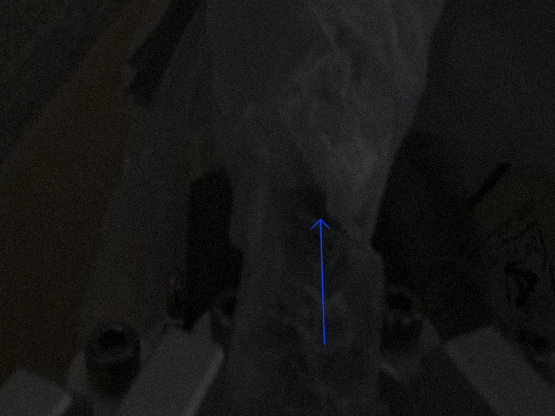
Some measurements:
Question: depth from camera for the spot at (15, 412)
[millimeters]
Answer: Approximately 79 mm.

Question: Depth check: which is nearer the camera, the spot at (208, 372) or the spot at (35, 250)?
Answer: The spot at (208, 372), by the look of it.

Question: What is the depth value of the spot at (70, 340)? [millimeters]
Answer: I'd estimate 487 mm.

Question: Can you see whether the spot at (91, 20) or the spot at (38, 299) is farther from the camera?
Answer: The spot at (91, 20) is deeper.

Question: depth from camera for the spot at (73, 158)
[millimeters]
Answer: Maybe 535 mm.

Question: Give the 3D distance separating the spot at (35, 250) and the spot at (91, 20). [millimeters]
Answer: Around 195 mm.

